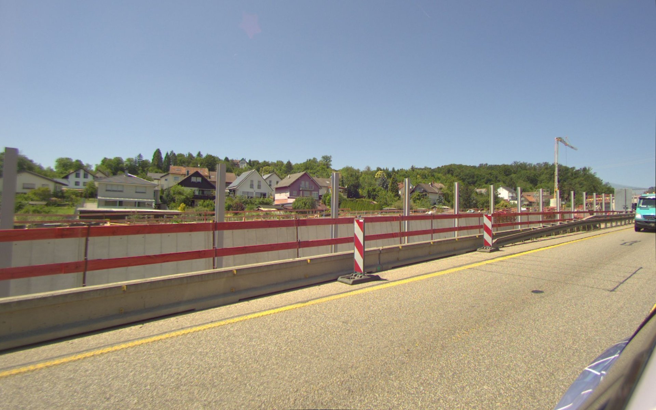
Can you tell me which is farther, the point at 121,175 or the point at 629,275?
the point at 121,175

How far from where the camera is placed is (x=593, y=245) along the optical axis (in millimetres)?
12481

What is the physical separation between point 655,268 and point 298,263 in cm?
3225

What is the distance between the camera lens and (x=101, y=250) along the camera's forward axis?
26.9 metres

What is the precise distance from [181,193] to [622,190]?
7220 centimetres

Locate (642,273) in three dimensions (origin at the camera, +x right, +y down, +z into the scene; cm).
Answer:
(694, 152, 738)

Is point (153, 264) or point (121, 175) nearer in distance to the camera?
point (153, 264)

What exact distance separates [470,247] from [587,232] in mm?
12392

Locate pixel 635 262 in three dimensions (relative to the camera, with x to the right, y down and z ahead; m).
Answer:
(8.13, 1.54, 8.84)

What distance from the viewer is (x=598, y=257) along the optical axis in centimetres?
976

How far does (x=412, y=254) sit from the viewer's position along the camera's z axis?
8720 millimetres

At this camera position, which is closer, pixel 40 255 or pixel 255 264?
pixel 40 255

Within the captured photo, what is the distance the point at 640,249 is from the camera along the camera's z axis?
11403 millimetres

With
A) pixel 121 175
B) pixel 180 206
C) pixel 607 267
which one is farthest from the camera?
pixel 121 175

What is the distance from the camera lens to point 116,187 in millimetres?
66323

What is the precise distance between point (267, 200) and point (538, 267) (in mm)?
71590

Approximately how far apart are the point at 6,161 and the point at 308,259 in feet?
108

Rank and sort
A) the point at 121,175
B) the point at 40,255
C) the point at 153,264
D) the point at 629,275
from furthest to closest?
the point at 121,175 > the point at 153,264 > the point at 40,255 > the point at 629,275

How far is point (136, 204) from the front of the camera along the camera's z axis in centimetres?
6443

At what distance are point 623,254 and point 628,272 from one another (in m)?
3.60

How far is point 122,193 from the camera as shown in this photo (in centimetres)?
6665

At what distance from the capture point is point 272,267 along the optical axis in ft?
117

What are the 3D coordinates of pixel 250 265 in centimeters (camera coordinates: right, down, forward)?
(-737, 631, 3437)
